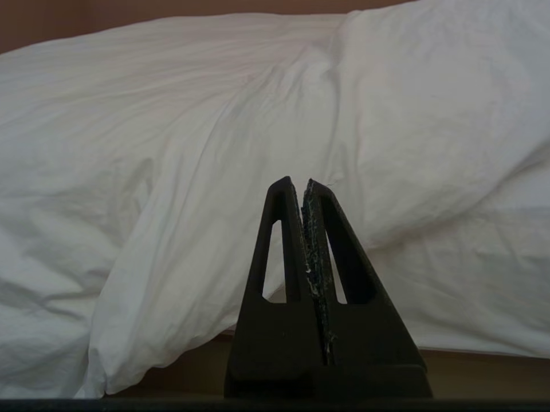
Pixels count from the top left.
> i need the depth for pixel column 97, row 129
Round it.
50 centimetres
> What's the range from the camera to pixel column 413, row 175? Round it.
39 centimetres
> depth of pixel column 228, row 148
Round it.
44 centimetres
> how far is it pixel column 537, row 53 to pixel column 228, row 148
Round it.
40 centimetres
> How long would a straight line from pixel column 413, row 175 to pixel column 302, row 161 be? Round it.
12 centimetres
> From this vantage point, how far off is pixel column 107, row 180? Round it.
45 centimetres
> Would you say pixel column 302, row 161 sits under 83 centimetres away from the camera? Yes or no?
yes
